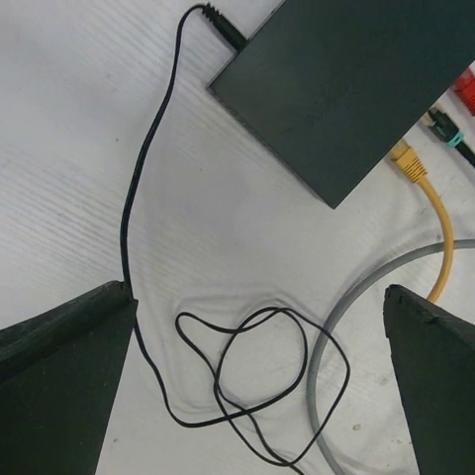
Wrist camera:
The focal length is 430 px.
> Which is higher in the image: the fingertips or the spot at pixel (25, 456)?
the fingertips
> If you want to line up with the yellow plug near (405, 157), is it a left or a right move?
right
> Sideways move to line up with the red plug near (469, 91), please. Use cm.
12.5 to the right
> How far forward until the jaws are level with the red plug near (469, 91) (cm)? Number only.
15.6
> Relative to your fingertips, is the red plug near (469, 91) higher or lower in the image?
higher
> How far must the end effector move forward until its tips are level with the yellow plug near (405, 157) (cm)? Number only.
12.7
